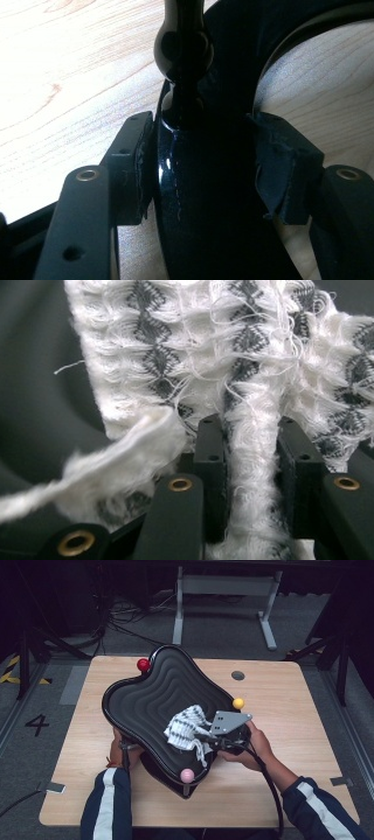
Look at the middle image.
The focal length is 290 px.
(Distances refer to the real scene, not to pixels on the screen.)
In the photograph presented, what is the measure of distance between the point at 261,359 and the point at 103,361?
0.063 m

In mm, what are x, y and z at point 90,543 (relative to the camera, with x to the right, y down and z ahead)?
(-19, 25, 60)

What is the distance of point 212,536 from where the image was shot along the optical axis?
8.1 centimetres

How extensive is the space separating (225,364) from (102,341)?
0.162 ft

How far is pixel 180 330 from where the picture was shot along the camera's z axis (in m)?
0.111

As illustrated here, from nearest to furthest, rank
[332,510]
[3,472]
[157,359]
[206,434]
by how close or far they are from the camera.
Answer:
[332,510]
[206,434]
[157,359]
[3,472]

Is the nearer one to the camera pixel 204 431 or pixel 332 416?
pixel 204 431

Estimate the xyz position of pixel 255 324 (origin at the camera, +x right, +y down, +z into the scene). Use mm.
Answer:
(24, -33, 96)

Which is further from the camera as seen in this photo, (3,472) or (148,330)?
(3,472)

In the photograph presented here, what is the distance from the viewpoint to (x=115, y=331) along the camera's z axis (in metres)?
0.115

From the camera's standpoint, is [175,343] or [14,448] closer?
[175,343]

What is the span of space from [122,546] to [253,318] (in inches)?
3.12

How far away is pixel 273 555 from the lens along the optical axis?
0.081 meters

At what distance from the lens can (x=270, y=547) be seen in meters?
0.081

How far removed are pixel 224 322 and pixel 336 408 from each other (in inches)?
2.58

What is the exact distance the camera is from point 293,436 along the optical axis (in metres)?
0.087

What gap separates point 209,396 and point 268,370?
32mm

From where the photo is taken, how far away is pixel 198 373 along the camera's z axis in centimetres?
11.4

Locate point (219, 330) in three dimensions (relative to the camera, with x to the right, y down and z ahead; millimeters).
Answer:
(12, -32, 103)

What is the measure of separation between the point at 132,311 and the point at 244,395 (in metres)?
0.056

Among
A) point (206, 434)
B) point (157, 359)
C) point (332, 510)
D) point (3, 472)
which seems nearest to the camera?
point (332, 510)

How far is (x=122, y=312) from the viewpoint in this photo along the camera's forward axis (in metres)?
0.113

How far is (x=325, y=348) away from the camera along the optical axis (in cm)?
12.1
